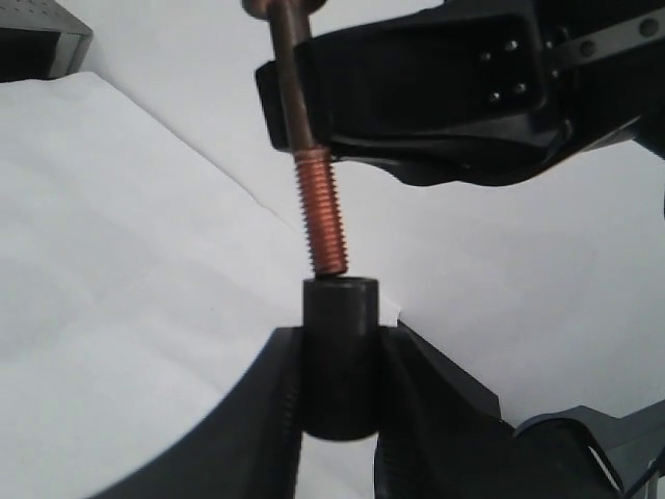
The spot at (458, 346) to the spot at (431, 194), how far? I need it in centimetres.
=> roughly 21.9 centimetres
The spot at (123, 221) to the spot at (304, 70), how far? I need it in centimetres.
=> roughly 48.8 centimetres
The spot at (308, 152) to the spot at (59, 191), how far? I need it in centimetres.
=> roughly 49.6 centimetres
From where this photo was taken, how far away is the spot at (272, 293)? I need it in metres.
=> Roughly 0.611 metres.
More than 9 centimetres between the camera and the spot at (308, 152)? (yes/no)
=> Yes.
